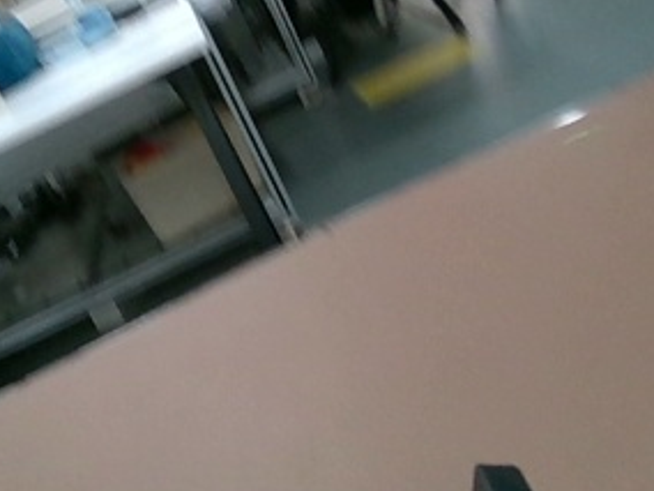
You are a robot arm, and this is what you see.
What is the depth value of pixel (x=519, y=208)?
around 0.499 m
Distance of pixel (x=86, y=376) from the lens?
around 0.534 m
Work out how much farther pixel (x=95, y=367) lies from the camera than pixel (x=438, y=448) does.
around 0.174 m
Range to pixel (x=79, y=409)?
around 0.506 m
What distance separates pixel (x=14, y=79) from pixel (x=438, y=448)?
around 1.765 m
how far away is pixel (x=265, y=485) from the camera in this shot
around 0.390 m
